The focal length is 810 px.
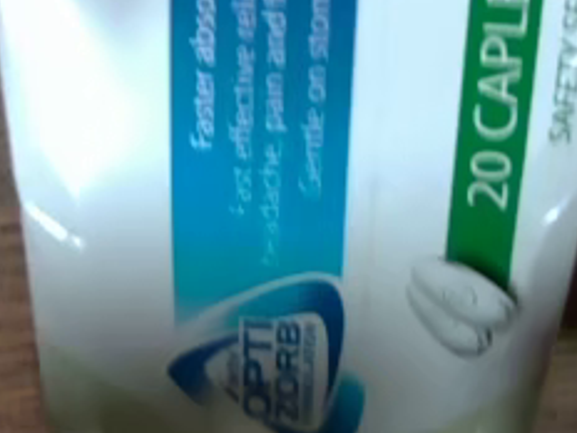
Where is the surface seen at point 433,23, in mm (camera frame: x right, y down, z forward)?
(11, -15, 61)

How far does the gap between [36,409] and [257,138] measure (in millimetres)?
67

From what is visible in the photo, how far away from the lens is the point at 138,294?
0.240 feet

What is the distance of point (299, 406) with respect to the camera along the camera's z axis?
0.248ft

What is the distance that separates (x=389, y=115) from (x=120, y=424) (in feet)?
0.129

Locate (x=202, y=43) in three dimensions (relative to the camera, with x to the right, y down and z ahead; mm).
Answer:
(-7, -14, 63)

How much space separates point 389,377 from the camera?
0.073m

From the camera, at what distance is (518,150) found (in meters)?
0.063

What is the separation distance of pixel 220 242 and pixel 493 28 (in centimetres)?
2.9

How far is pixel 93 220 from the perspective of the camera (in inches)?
2.80

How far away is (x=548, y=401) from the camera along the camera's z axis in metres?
0.108

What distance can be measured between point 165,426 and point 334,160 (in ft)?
0.102

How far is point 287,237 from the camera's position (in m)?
0.069

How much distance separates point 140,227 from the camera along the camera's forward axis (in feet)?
0.232

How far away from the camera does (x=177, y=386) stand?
0.077 meters

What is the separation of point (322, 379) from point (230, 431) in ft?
0.035

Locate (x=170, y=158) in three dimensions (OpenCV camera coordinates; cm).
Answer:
(-0.9, -0.5, 6.8)
